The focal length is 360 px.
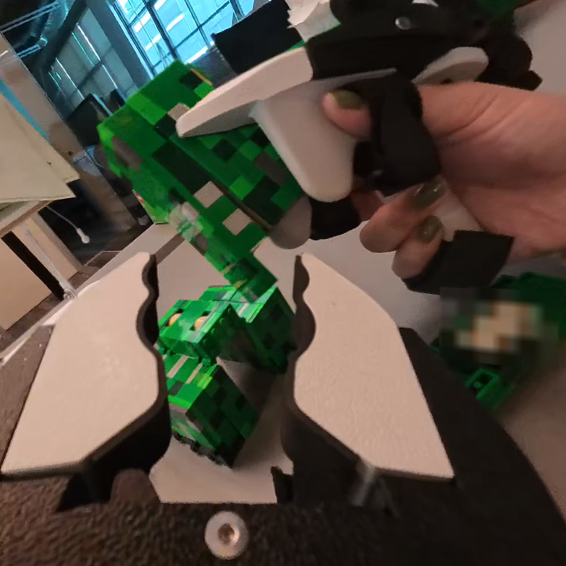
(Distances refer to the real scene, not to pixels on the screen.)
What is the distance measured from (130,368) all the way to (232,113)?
0.107 meters

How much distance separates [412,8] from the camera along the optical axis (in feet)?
0.492

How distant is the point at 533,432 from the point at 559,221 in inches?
3.47

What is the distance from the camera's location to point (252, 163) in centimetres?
15.1

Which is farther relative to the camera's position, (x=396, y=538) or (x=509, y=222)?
(x=509, y=222)

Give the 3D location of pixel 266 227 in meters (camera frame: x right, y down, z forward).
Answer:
(-0.009, -0.023, 0.150)

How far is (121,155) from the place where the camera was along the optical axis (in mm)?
141

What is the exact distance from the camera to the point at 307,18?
1.903 feet

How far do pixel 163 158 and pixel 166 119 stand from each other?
0.018m

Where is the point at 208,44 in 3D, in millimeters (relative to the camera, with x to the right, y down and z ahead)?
(-1065, -3191, 4732)

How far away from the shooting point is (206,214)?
14.0cm

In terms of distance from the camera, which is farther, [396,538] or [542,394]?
[542,394]

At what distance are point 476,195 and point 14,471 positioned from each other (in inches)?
7.79

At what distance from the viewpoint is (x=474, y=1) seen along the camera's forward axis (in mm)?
199

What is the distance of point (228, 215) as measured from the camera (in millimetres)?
143

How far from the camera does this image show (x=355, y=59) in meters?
0.145

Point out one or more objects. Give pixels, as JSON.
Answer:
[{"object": "smaller green lego assembly", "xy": [223, 369]}]
